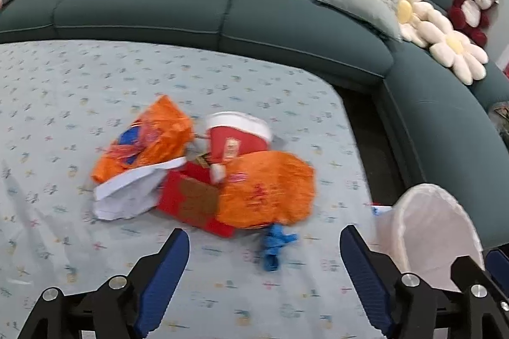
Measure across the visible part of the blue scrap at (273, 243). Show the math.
Actual size ~ 4.8 cm
Edges: (261, 264), (283, 229)
Size in the image = sqrt((283 - 261)**2 + (264 - 229)**2) = 41 px
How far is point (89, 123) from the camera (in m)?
0.316
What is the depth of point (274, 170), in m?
0.289
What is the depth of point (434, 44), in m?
1.094
